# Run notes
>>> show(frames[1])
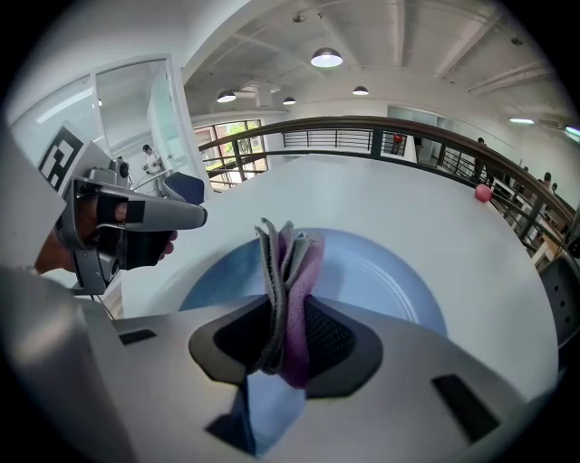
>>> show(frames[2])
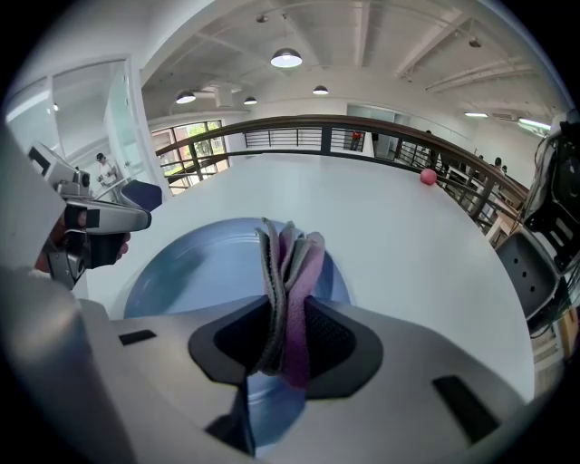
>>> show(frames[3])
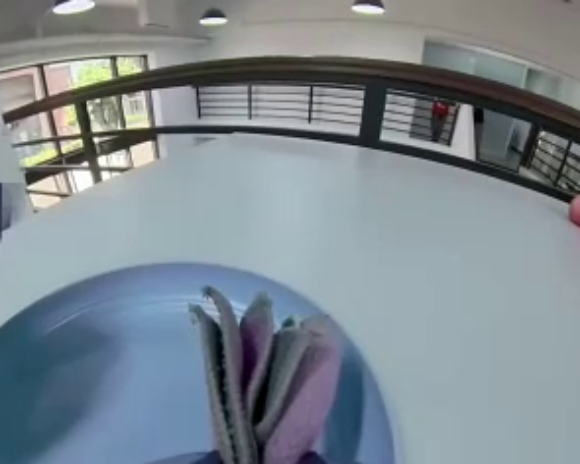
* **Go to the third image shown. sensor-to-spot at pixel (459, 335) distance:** 0.2 m
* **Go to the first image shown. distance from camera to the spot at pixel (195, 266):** 0.2 m
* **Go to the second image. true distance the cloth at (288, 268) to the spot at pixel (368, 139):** 5.9 m
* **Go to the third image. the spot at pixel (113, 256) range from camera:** 0.3 m
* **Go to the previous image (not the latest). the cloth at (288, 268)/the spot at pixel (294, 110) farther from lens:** the spot at pixel (294, 110)
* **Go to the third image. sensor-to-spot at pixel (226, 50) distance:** 6.0 m
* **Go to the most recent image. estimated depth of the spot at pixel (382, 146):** 0.9 m
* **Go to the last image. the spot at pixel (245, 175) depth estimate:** 0.5 m
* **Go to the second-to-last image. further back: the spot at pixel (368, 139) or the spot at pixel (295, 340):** the spot at pixel (368, 139)
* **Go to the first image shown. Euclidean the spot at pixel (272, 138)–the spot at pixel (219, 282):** 7.4 m
